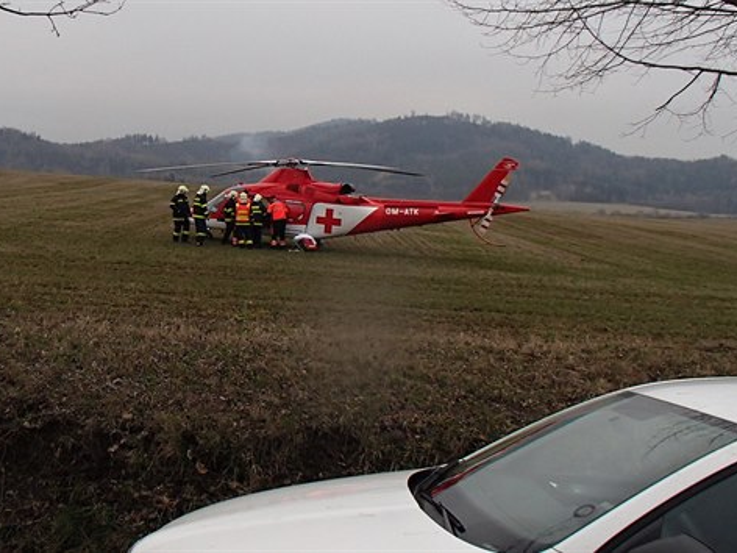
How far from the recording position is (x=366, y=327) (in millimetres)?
8096

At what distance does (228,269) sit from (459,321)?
5.83 metres

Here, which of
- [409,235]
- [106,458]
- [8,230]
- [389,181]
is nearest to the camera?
[106,458]

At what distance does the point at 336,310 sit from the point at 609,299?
7573 millimetres

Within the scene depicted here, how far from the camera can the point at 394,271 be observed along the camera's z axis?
18254 millimetres

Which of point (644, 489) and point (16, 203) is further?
point (16, 203)

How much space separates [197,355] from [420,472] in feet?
10.9

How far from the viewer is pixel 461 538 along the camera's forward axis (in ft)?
9.40

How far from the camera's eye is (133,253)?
17.6 meters

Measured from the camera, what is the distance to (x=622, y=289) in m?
17.7

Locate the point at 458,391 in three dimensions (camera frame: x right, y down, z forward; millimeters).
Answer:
(697, 892, 6425)

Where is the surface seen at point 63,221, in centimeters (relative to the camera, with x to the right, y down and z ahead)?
(-933, -169, 2496)

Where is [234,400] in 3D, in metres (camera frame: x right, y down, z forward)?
(-0.96, 0.89, 5.88)

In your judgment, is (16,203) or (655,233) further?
(655,233)

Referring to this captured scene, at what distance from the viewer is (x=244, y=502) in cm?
348

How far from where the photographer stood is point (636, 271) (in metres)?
22.7

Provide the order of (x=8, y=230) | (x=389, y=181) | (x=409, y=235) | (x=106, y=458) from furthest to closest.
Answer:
(x=389, y=181), (x=409, y=235), (x=8, y=230), (x=106, y=458)

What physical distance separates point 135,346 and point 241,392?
1.27 meters

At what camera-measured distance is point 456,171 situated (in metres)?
63.3

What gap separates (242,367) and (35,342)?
1708 mm

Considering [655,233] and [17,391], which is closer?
[17,391]

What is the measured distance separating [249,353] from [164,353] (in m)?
0.69

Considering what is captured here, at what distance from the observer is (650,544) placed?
2502 mm
